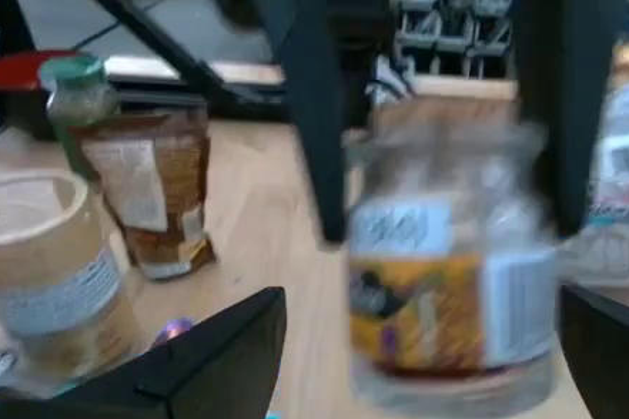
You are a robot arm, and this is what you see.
Q1. Exercise: find the lateral displacement from the fingertips to the brown foil pouch near (146, 150). Use centimeters.
A1. 14.9 cm to the left

Q2. How far is the brown foil pouch near (146, 150) from where the picture was taken? Use centimeters.
A2. 27.7 cm

